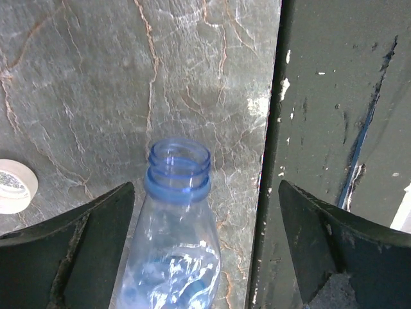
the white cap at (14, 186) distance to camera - 14.9 cm
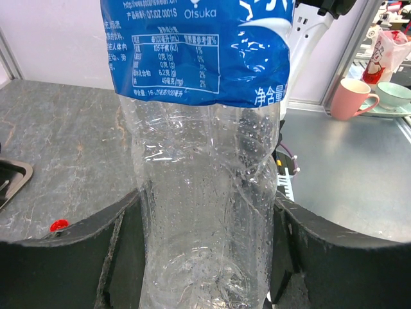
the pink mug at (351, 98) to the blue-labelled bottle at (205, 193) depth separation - 60.2 cm
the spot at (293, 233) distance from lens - 8.9 cm
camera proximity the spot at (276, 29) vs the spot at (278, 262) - the spot at (276, 29)
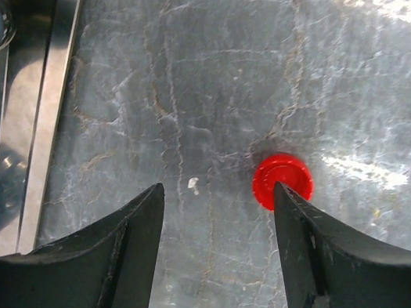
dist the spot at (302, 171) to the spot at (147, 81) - 9.1 cm
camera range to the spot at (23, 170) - 19.7 cm
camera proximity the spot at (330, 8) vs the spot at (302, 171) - the spot at (330, 8)
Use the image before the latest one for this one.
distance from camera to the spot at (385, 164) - 63.7 cm
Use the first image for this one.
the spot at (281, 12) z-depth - 12.6 cm
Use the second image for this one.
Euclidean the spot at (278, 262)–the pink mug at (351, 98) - 73.4 cm
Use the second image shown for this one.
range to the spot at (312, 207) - 52.7 cm
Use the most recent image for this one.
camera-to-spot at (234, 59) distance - 14.5 cm
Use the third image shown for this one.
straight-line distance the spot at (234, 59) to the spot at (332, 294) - 10.9 cm
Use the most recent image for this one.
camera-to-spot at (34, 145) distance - 17.7 cm
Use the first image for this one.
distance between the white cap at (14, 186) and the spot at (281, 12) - 18.0 cm
